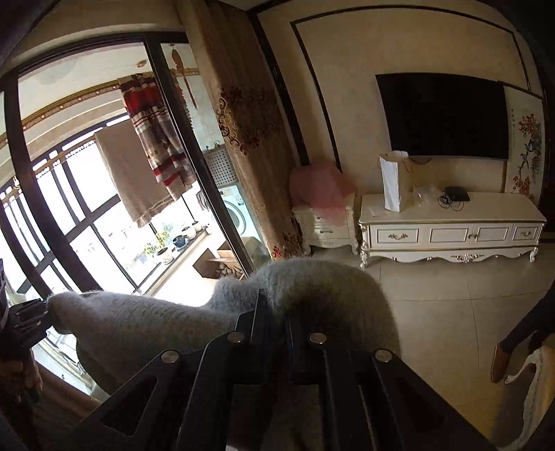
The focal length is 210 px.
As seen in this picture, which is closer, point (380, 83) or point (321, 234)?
point (380, 83)

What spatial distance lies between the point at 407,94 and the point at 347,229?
1.283 meters

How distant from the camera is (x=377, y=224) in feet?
4.762

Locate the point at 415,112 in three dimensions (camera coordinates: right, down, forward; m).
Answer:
(1.111, -0.998, 1.177)

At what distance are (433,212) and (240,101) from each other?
1.575 m

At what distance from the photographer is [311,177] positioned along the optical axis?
1.765 meters

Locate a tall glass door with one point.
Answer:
[104,194]

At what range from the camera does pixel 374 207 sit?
5.155 ft

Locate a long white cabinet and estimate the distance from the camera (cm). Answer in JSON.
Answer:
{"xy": [450, 232], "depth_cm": 121.0}

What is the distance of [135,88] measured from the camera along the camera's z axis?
3.353 ft

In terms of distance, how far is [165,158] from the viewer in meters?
1.392

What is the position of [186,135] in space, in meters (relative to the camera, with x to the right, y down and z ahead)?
(-0.514, -0.614, 1.077)

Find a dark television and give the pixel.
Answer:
[442,116]

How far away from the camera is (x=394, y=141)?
4.657 ft

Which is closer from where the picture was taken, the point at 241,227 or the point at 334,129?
the point at 334,129

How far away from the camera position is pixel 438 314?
3.648 ft

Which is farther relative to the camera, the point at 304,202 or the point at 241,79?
the point at 304,202

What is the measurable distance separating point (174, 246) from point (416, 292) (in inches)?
119.10

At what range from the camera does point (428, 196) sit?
1352mm

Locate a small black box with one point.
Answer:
[457,194]

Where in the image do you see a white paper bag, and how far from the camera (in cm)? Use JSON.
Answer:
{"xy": [390, 182], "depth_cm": 137.0}

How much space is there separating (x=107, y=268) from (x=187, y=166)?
1781mm
